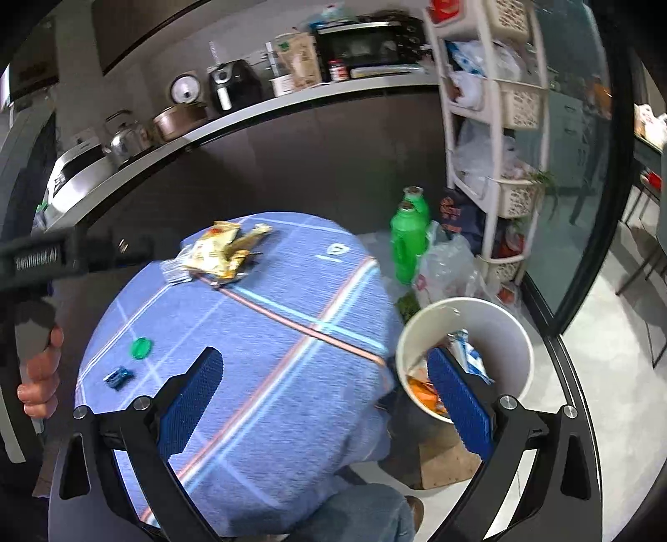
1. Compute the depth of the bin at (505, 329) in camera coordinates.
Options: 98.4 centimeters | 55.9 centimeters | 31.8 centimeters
31.8 centimeters
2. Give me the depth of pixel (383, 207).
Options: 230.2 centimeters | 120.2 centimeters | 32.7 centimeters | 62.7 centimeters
120.2 centimeters
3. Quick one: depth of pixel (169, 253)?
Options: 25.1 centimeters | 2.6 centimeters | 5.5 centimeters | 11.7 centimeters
11.7 centimeters
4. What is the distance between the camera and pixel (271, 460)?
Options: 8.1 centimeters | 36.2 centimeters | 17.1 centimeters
17.1 centimeters
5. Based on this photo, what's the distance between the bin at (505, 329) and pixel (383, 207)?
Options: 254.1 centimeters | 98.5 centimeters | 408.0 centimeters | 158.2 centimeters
98.5 centimeters
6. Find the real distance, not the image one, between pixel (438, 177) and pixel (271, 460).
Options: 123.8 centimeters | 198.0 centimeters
123.8 centimeters
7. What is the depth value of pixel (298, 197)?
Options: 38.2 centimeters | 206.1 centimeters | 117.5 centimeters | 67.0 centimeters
117.5 centimeters
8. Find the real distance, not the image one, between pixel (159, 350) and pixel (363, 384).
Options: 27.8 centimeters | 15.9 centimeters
27.8 centimeters
